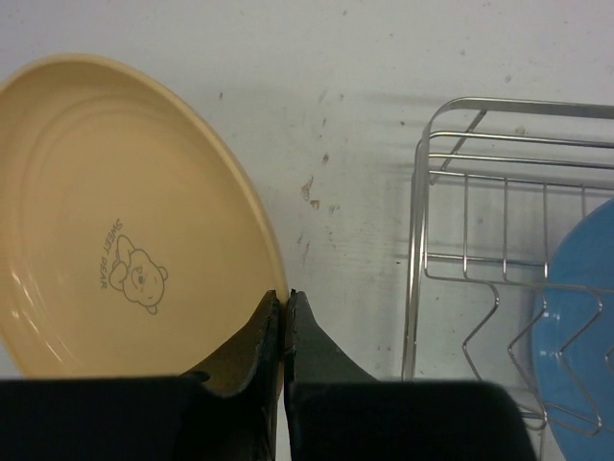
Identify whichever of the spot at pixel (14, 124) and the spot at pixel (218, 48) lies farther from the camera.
The spot at pixel (218, 48)

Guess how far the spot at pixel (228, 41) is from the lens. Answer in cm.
31.9 centimetres

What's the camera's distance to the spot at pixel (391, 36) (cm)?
31.7 centimetres

